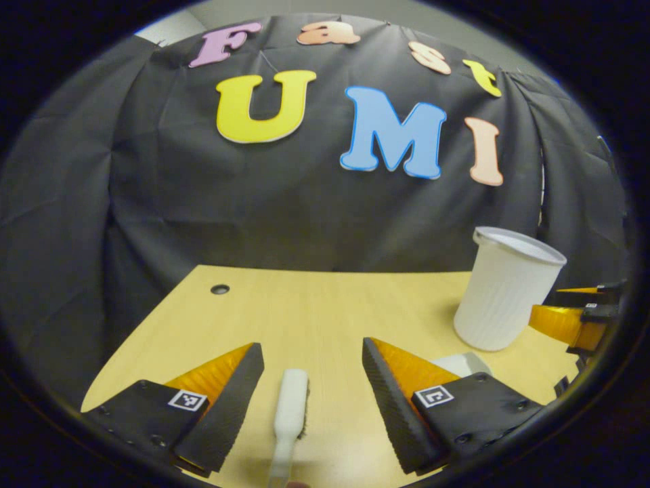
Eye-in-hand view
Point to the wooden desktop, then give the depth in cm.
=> (310, 305), 45.5 cm
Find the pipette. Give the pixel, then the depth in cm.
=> Can't see any pipette
